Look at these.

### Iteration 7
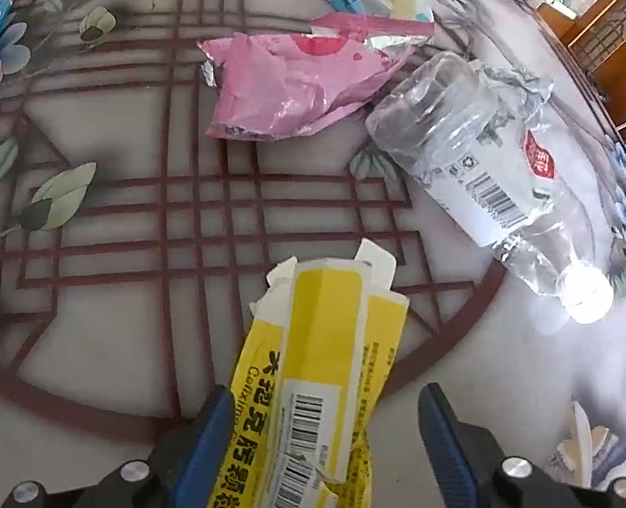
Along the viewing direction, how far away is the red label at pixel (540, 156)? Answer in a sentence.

Relative to the camera, the red label at pixel (540, 156) sits at a depth of 17.2 cm.

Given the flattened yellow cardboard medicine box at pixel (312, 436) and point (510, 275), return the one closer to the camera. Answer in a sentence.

Checking the flattened yellow cardboard medicine box at pixel (312, 436) against point (510, 275), the one with less depth is the flattened yellow cardboard medicine box at pixel (312, 436).


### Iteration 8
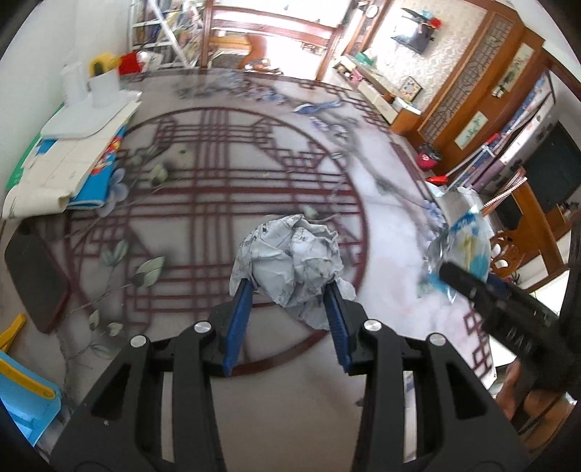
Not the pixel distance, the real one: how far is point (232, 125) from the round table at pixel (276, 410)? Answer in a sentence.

The distance of point (232, 125) from the round table at pixel (276, 410) is about 41.1 cm.

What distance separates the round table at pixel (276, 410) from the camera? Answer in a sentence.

The camera is separated from the round table at pixel (276, 410) by 16.1 cm.

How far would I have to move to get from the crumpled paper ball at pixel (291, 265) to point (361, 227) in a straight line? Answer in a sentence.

The distance separating the crumpled paper ball at pixel (291, 265) and point (361, 227) is roughly 22.4 cm.

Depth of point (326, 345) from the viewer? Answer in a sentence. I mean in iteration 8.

The depth at point (326, 345) is 20.9 cm.

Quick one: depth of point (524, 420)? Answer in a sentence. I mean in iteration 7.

The distance between the lens and point (524, 420) is 17.2 cm.

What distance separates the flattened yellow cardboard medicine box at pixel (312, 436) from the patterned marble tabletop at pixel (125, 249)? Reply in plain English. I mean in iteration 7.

Straight-line distance, the flattened yellow cardboard medicine box at pixel (312, 436) to the patterned marble tabletop at pixel (125, 249): 10.6 cm.

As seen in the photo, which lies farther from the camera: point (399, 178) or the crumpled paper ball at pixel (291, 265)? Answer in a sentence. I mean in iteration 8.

Between the crumpled paper ball at pixel (291, 265) and point (399, 178), the one that lies farther from the camera is point (399, 178).

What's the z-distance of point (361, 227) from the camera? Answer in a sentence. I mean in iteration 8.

The depth at point (361, 227) is 30.8 cm.

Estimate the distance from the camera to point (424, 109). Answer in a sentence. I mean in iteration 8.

The distance from the camera to point (424, 109) is 208.9 cm.

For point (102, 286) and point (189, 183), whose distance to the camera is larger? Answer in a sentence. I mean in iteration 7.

Of point (102, 286) and point (189, 183), the one sitting further away is point (189, 183).

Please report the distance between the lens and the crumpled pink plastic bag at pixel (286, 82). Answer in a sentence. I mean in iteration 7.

The camera's distance to the crumpled pink plastic bag at pixel (286, 82) comes out to 16.2 cm.

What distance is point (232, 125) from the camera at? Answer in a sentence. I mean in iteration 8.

Along the camera's viewing axis, point (232, 125) is 35.3 cm out.

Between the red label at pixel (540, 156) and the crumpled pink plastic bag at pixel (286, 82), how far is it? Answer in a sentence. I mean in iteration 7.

From the crumpled pink plastic bag at pixel (286, 82) to the red label at pixel (540, 156) it is 12.7 cm.

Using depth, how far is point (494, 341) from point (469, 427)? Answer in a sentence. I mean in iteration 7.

A string stretched from point (494, 341) to point (469, 427) would measure 11.4 cm.

